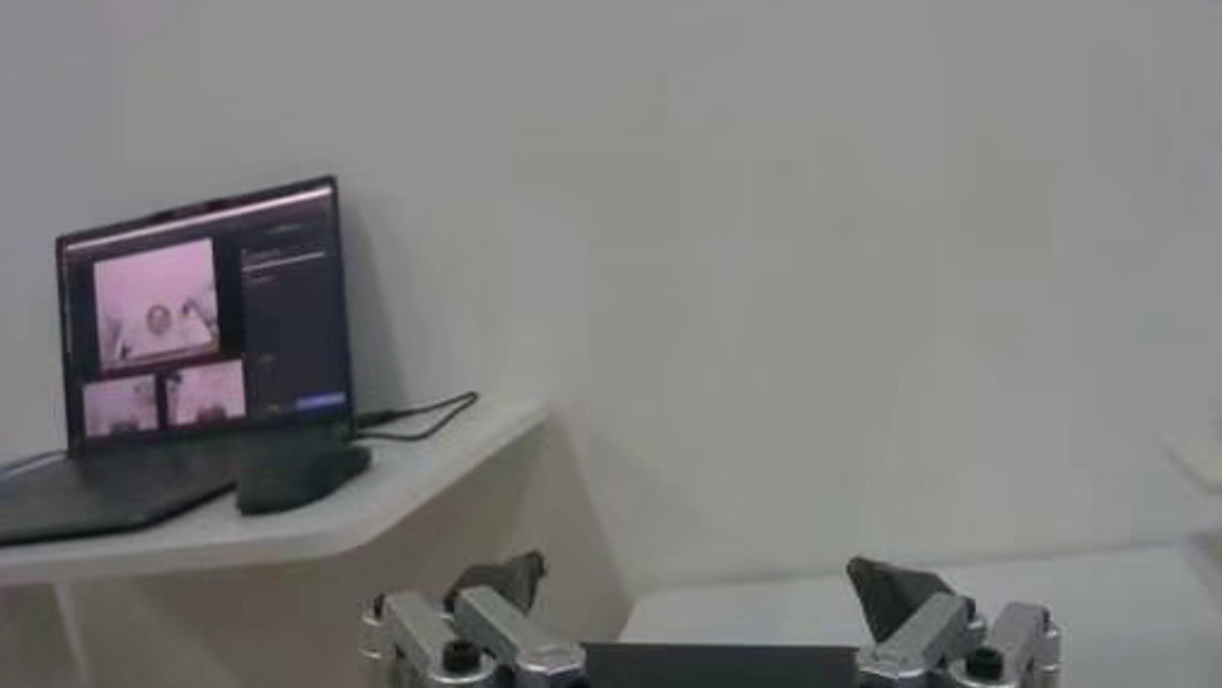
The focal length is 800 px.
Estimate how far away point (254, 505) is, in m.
0.527
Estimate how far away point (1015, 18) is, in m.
0.661
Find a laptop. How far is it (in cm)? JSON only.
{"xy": [201, 286], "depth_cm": 81.9}
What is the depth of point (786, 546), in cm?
77.1
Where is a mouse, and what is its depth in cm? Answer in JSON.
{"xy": [293, 471], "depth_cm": 53.9}
